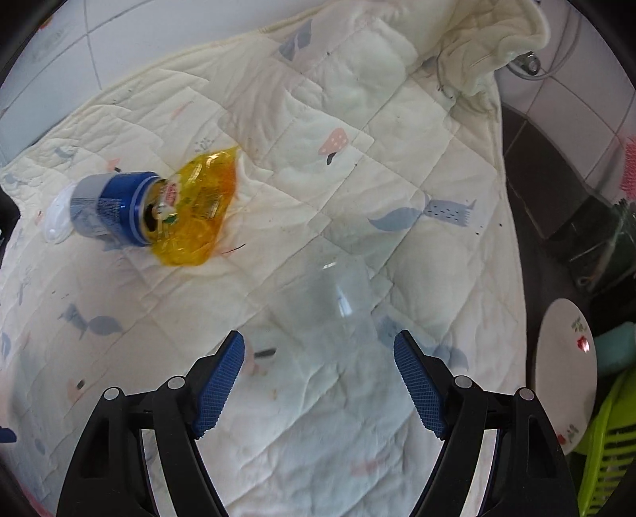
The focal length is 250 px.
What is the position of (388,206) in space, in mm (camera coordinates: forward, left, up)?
(193, -59, 53)

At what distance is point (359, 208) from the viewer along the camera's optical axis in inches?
7.79

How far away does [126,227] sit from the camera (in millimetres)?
147

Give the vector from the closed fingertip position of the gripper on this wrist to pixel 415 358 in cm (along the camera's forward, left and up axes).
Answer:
(-4.1, -3.8, 0.1)

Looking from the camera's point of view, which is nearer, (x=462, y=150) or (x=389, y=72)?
(x=389, y=72)

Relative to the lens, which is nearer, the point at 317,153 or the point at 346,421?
the point at 346,421

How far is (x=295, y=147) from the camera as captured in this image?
0.17 m

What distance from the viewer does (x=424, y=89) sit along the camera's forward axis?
146 mm

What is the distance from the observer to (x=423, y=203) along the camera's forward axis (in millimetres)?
188

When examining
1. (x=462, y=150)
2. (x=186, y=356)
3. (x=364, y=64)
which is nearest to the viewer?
(x=364, y=64)

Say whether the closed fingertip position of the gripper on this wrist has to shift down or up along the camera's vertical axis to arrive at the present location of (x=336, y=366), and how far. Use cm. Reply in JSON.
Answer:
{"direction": "down", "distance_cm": 2.8}

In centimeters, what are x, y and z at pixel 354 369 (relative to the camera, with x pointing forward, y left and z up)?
(15.5, -2.5, -6.7)

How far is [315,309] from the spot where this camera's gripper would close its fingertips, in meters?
0.04

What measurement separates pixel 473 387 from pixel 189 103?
0.31 meters

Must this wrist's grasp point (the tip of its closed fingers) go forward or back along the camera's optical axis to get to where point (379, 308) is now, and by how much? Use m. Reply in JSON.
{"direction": "forward", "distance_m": 0.044}

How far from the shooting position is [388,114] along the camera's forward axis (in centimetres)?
16.0

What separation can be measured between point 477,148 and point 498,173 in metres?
0.03

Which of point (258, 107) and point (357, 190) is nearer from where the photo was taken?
point (258, 107)

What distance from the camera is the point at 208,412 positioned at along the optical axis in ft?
0.22

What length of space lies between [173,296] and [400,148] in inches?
8.73

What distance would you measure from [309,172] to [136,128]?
0.22m

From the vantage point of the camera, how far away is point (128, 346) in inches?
5.67

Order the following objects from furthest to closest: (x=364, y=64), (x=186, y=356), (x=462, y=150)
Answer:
(x=462, y=150)
(x=186, y=356)
(x=364, y=64)

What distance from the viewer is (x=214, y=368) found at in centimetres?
8.2

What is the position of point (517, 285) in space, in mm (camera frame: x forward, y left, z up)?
(160, -174, -13)

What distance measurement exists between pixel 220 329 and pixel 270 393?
2.24 inches

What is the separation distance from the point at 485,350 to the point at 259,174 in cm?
23.6
